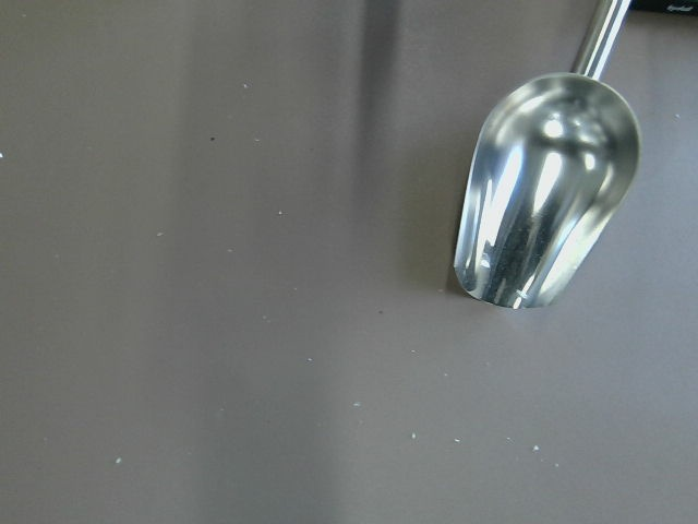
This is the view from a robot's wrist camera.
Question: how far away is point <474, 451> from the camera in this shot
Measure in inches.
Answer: 12.5 inches

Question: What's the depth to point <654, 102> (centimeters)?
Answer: 33.1 centimeters

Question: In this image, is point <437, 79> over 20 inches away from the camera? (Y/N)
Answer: N

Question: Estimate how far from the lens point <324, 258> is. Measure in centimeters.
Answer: 33.0 centimeters

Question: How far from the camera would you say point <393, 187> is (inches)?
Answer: 13.1 inches

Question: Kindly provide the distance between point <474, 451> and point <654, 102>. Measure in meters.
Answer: 0.256 meters

